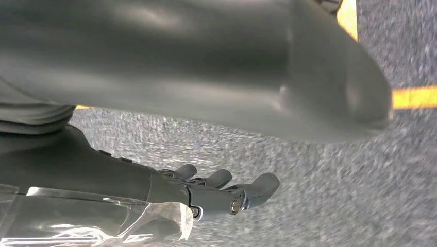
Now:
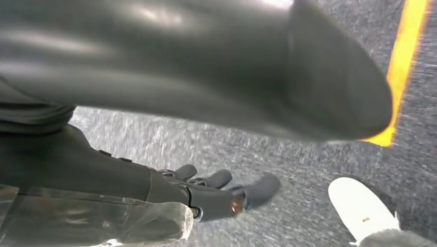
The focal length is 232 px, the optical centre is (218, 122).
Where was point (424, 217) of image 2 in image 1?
out of view
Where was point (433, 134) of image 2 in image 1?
out of view
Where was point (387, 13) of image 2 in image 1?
out of view
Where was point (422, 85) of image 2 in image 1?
out of view
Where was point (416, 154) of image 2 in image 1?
out of view
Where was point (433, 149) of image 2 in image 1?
out of view
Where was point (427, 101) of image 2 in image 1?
out of view
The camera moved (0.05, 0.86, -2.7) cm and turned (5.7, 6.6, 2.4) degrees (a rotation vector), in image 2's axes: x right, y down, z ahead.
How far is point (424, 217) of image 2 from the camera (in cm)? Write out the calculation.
In image 1: out of view, so can't triangulate
Depth by eye ≈ 56.9 cm
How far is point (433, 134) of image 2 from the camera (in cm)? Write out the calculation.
In image 1: out of view, so can't triangulate
Depth by eye ≈ 58.9 cm
